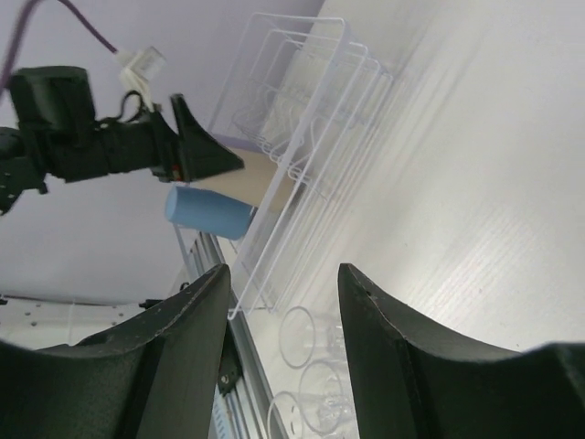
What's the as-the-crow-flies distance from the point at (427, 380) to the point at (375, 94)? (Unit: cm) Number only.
46.3

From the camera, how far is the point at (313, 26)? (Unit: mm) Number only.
645

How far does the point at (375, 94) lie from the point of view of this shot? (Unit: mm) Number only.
468

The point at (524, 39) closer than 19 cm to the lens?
Nope.

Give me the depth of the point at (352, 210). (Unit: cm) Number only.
45.5

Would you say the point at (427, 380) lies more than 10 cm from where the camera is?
Nope.

